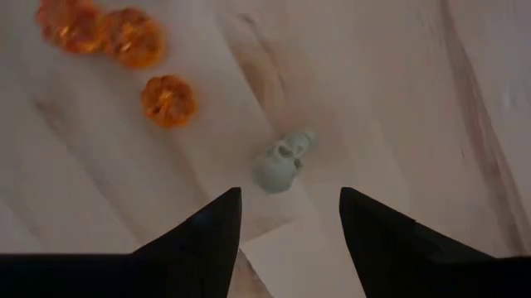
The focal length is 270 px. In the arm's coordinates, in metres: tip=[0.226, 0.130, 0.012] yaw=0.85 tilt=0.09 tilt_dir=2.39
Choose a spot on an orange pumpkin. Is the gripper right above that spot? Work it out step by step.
Orange pumpkin: at (168, 98)
Spot straight below the gripper: (292, 185)
Offset right in the image ≈ -0.052 m
Offset up in the image ≈ 0.038 m
Image right, in the arm's axes = (cos(yaw), sin(yaw)) = (cos(0.85), sin(0.85)) = (0.660, 0.751)
Image up, in the arm's axes = (-sin(yaw), cos(yaw)) = (-0.751, 0.660)
Move = offset right × image right + offset up × image up = -0.052 × (0.660, 0.751) + 0.038 × (-0.751, 0.660) = (-0.063, -0.014) m
Target = tip + move = (0.226, 0.130) + (-0.063, -0.014) = (0.163, 0.116) m
Length of the move = √((-0.063)² + (-0.014)²) = 0.065 m
Lined up (within 0.02 m)? 0.065 ≥ 0.02, so no
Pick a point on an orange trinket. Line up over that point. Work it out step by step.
Orange trinket: at (135, 45)
Spot straight below the gripper: (292, 185)
Offset right in the image ≈ -0.064 m
Offset up in the image ≈ 0.059 m
Image right, in the arm's axes = (cos(yaw), sin(yaw)) = (cos(0.85), sin(0.85)) = (0.660, 0.751)
Image up, in the arm's axes = (-sin(yaw), cos(yaw)) = (-0.751, 0.660)
Move = offset right × image right + offset up × image up = -0.064 × (0.660, 0.751) + 0.059 × (-0.751, 0.660) = (-0.087, -0.009) m
Target = tip + move = (0.226, 0.130) + (-0.087, -0.009) = (0.139, 0.121) m
Length of the move = √((-0.087)² + (-0.009)²) = 0.087 m
Lined up already (within 0.02 m)? 0.087 ≥ 0.02, so no
